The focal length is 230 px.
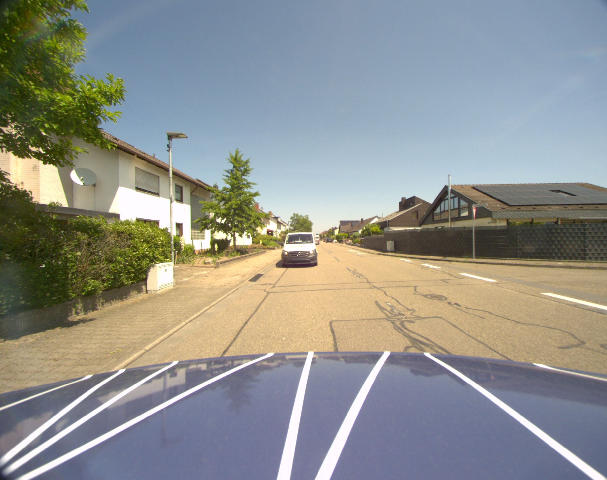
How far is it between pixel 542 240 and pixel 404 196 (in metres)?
30.6

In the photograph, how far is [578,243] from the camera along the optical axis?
10.5 m

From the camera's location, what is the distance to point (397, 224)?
35193 millimetres

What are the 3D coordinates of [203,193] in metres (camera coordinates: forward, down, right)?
(21.88, -4.43, -9.45)

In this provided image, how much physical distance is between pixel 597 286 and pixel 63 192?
2100 cm

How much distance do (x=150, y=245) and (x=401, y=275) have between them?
28.9 ft

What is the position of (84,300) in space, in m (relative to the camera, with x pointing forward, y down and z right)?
(4.55, 1.16, -4.24)

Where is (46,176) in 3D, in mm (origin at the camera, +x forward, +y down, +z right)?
(10476, -2801, -11415)

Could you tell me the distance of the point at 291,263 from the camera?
11371mm

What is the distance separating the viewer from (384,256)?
690 inches

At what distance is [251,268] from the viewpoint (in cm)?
1261

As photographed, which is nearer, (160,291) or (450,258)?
(160,291)

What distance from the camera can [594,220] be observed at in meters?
16.0

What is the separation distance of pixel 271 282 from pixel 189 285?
9.45 ft

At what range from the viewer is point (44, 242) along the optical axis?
4.06 m

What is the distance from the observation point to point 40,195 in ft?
33.7

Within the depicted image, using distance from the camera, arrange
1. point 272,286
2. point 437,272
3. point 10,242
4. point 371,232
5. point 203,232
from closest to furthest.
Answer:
point 10,242 < point 272,286 < point 437,272 < point 203,232 < point 371,232

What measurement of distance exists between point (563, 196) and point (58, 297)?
31460 mm

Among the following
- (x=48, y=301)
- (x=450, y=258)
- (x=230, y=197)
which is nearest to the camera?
(x=48, y=301)

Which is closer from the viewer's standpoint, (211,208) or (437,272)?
(437,272)

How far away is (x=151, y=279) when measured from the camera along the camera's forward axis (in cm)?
630

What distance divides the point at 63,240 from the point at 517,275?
1344 cm

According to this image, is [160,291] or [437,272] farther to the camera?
[437,272]
